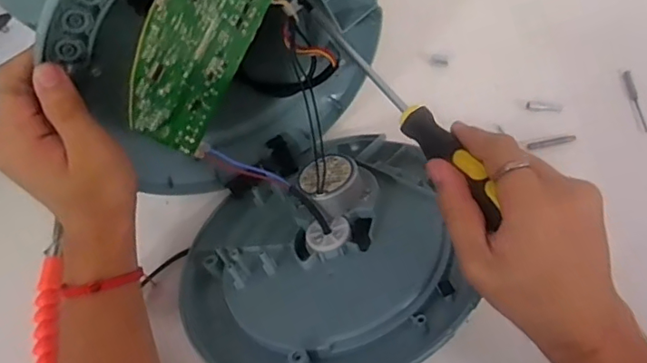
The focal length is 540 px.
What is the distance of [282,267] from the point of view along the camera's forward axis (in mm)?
407

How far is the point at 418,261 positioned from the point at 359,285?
0.146ft

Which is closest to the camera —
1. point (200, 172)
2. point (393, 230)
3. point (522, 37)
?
point (393, 230)

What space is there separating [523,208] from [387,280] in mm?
132

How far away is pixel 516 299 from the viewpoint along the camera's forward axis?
0.931 ft

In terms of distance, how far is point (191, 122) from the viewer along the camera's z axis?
0.347 metres

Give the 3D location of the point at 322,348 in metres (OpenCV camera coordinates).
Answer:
(0.000, 0.109, 0.352)

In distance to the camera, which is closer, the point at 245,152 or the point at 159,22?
the point at 159,22

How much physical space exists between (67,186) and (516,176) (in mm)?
267

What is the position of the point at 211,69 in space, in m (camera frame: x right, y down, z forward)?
(-0.069, -0.070, 0.343)

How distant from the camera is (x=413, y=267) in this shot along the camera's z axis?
1.228 feet

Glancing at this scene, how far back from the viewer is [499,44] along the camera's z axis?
1.779 feet

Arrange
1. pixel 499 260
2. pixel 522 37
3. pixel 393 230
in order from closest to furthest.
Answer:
pixel 499 260, pixel 393 230, pixel 522 37

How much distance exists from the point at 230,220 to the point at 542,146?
0.297 meters

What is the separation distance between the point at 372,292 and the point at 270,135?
0.190m

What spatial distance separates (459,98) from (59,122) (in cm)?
35.6

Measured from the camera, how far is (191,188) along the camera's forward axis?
18.39 inches

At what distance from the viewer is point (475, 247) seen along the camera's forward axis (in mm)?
293

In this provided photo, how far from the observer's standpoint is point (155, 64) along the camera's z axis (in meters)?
0.305

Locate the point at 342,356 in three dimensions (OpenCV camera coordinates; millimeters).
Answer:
(13, 114, 353)

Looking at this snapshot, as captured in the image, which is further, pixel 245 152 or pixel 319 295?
pixel 245 152

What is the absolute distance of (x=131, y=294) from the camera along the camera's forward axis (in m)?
0.389

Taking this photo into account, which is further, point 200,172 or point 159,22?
point 200,172
